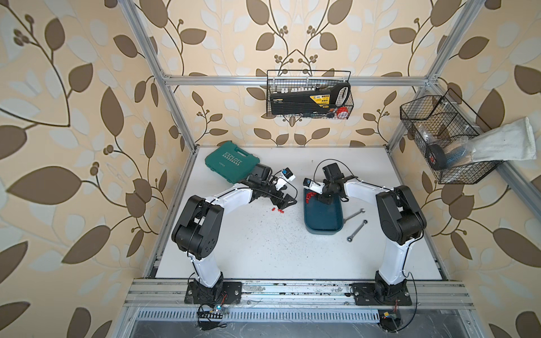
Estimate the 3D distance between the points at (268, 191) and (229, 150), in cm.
46.9
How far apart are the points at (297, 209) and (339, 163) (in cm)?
29.9
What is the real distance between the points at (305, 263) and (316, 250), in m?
0.067
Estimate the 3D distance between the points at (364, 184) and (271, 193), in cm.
33.8
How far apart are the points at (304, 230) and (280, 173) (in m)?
0.291
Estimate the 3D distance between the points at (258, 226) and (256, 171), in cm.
30.3
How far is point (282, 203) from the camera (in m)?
0.810
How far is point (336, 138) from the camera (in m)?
1.220
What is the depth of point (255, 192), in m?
0.701
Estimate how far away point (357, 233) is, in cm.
89.8
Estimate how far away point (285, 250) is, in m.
0.859
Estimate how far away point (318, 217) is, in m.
0.938
